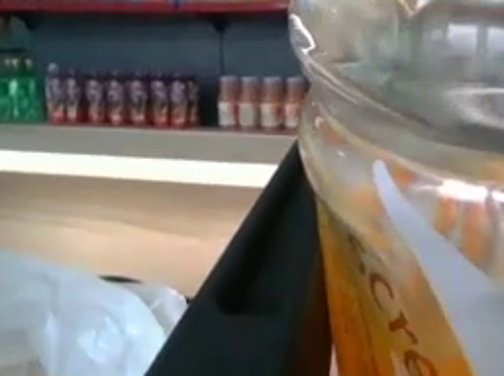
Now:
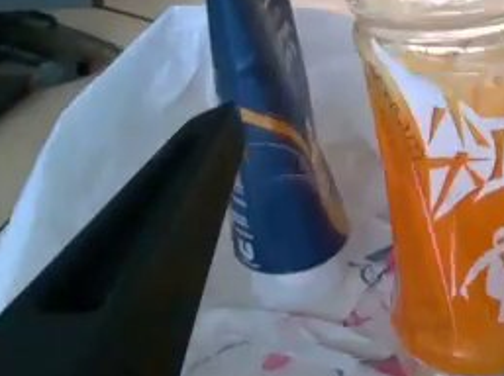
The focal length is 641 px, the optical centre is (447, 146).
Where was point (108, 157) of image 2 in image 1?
out of view
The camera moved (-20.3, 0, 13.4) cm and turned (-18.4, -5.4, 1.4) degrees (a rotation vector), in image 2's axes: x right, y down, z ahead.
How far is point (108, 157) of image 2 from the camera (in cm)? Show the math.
In image 1: out of view, so can't triangulate
Depth ≈ 26.9 cm
